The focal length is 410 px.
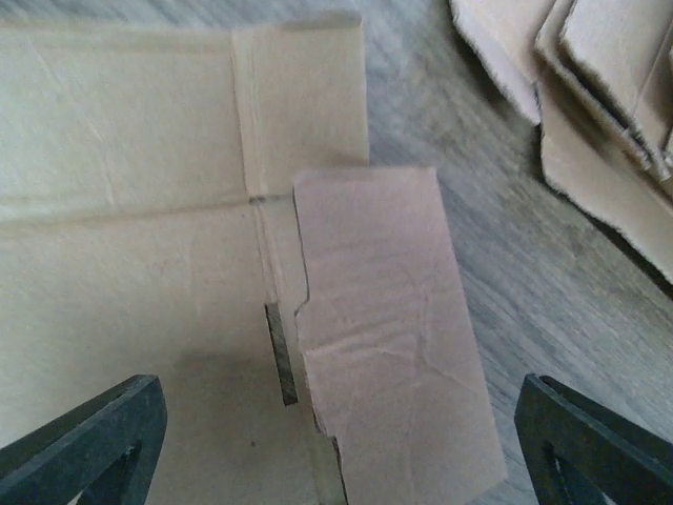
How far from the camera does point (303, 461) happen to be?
0.118 meters

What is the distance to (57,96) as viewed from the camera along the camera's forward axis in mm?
109

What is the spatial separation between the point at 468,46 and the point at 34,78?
0.155 m

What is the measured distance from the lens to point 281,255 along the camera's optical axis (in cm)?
12.5

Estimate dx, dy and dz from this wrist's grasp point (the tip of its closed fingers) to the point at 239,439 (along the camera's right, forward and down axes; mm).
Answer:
(-28, 17, 17)

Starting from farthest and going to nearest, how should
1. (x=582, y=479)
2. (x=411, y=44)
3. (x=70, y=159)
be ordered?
(x=411, y=44)
(x=70, y=159)
(x=582, y=479)

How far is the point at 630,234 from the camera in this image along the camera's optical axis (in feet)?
0.524

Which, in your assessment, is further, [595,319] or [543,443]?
[595,319]

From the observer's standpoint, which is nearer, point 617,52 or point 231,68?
point 231,68

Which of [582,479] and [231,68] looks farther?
[231,68]

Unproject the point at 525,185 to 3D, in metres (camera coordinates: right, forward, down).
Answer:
(0.079, 0.170, -0.028)

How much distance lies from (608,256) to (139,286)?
190 mm

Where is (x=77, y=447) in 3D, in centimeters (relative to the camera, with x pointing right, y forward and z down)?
(-4.0, 6.3, 3.0)

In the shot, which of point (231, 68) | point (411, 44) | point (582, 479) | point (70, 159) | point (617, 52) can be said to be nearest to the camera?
point (582, 479)

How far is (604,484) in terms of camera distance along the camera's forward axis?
6.4 centimetres

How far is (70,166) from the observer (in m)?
0.107

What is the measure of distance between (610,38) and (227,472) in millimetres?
237

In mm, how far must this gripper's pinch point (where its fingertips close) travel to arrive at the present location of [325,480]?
40

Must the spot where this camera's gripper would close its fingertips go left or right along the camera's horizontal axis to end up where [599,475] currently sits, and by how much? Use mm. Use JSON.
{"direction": "right", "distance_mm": 41}

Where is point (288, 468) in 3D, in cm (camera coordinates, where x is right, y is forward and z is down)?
(-1.3, 11.6, 6.1)

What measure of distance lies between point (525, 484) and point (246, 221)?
0.440ft

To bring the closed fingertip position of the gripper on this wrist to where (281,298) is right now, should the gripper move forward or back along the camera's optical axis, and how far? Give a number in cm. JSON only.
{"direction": "forward", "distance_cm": 2.8}

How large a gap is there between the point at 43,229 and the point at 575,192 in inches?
6.88

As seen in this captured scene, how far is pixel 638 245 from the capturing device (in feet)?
0.526

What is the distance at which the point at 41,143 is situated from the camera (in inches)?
4.15

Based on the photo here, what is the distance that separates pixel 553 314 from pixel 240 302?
0.125m

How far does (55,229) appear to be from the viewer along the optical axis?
0.103 m
